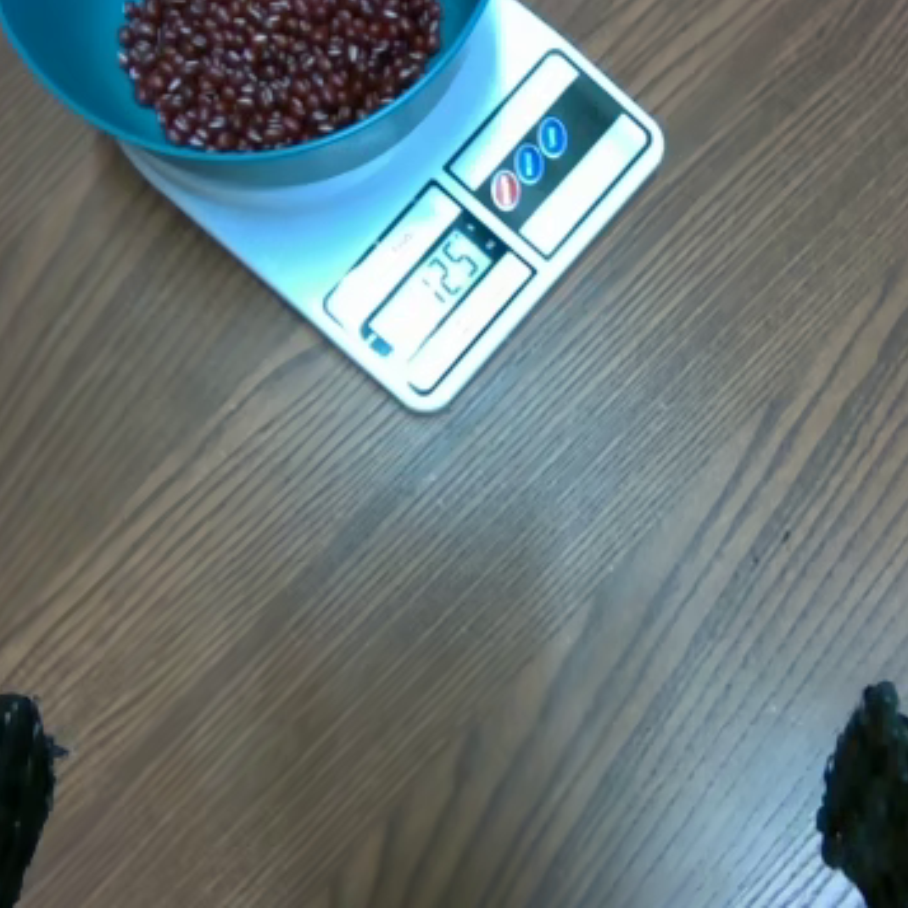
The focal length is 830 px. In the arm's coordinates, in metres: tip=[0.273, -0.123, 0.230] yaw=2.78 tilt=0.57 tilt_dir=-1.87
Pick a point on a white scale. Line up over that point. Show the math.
White scale: pixel (413, 250)
Spot straight below the gripper: (474, 606)
Gap right in the picture ≈ -0.023 m
Gap up in the picture ≈ 0.138 m
Picture right, in the arm's axes = (cos(yaw), sin(yaw)) = (cos(2.78), sin(2.78)) = (-0.935, 0.354)
Picture up, in the arm's axes = (-sin(yaw), cos(yaw)) = (-0.354, -0.935)
Move = gap right × picture right + gap up × picture up = -0.023 × (-0.935, 0.354) + 0.138 × (-0.354, -0.935) = (-0.027, -0.137) m
New position = tip + move = (0.273, -0.123) + (-0.027, -0.137) = (0.246, -0.260) m
Distance to move = √((-0.027)² + (-0.137)²) = 0.140 m
Lined up to begin with (within 0.02 m)? 0.140 ≥ 0.02, so no
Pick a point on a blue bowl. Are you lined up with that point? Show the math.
Blue bowl: pixel (57, 39)
Spot straight below the gripper: (474, 606)
Gap right in the picture ≈ -0.137 m
Gap up in the picture ≈ 0.189 m
Picture right, in the arm's axes = (cos(yaw), sin(yaw)) = (cos(2.78), sin(2.78)) = (-0.935, 0.354)
Picture up, in the arm's axes = (-sin(yaw), cos(yaw)) = (-0.354, -0.935)
Move = gap right × picture right + gap up × picture up = -0.137 × (-0.935, 0.354) + 0.189 × (-0.354, -0.935) = (0.061, -0.225) m
New position = tip + move = (0.273, -0.123) + (0.061, -0.225) = (0.334, -0.348) m
Distance to move = √(0.061² + (-0.225)²) = 0.233 m
Lined up (within 0.02 m)? 0.233 ≥ 0.02, so no
